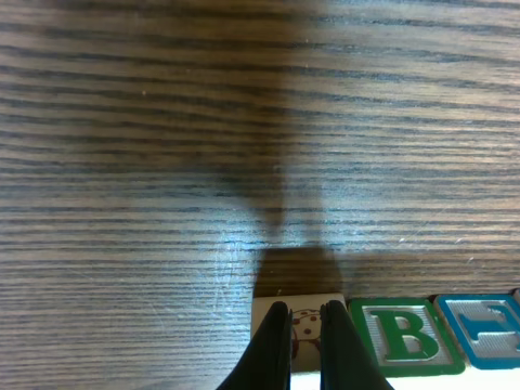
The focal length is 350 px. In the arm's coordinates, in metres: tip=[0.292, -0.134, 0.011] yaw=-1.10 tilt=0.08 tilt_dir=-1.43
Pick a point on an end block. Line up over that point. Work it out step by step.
End block: pixel (302, 324)
Going straight down, the gripper lands at: (293, 271)
Error right in the picture ≈ 0.002 m
Error up in the picture ≈ -0.007 m
Picture right, in the arm's axes = (cos(yaw), sin(yaw)) = (cos(-1.10), sin(-1.10)) = (0.454, -0.891)
Picture up, in the arm's axes = (-sin(yaw), cos(yaw)) = (0.891, 0.454)
Move = error right × picture right + error up × picture up = 0.002 × (0.454, -0.891) + (-0.007) × (0.891, 0.454) = (-0.005, -0.005) m
Target = tip + move = (0.292, -0.134) + (-0.005, -0.005) = (0.287, -0.139) m
Distance to move = √((-0.005)² + (-0.005)²) = 0.007 m
Lined up already (within 0.02 m)? 0.007 < 0.02, so yes
